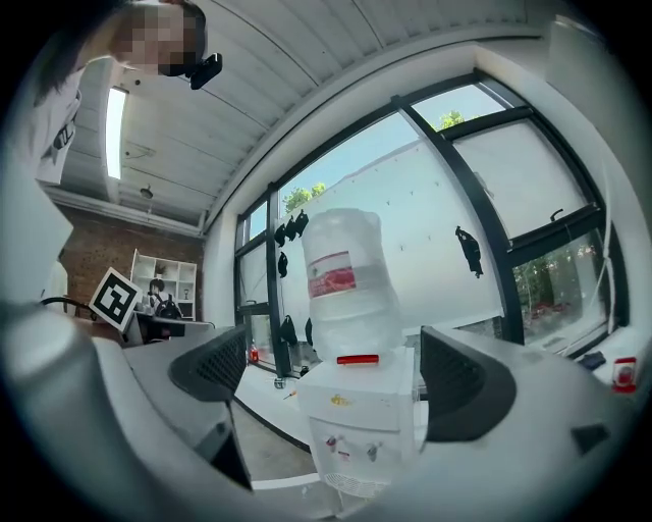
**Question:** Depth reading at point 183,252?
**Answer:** Roughly 2.47 m

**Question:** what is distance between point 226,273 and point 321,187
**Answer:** Roughly 1.86 m

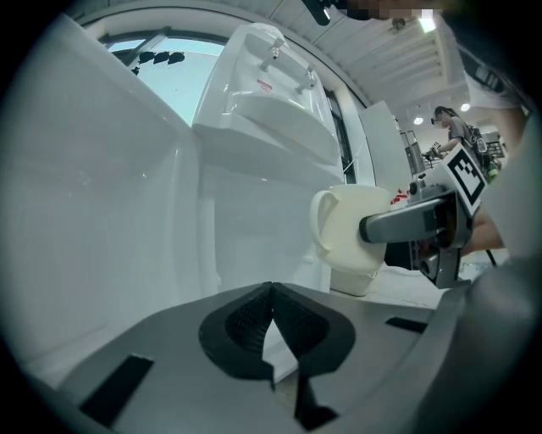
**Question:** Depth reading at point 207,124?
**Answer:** Roughly 0.10 m

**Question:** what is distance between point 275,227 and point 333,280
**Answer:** Roughly 0.45 m

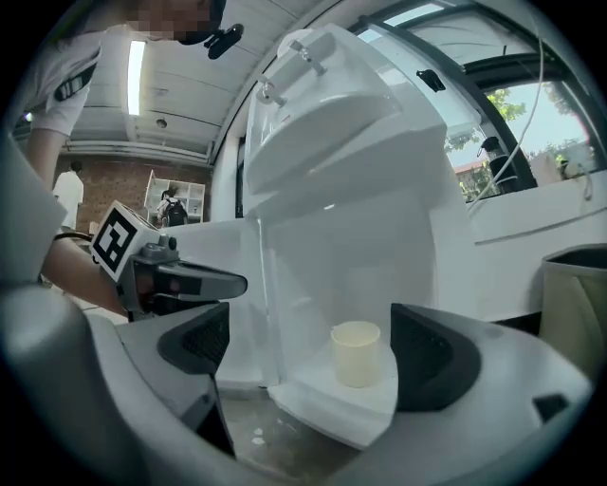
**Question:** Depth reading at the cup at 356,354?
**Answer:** Roughly 0.18 m

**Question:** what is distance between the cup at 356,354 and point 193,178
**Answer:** Roughly 4.03 m

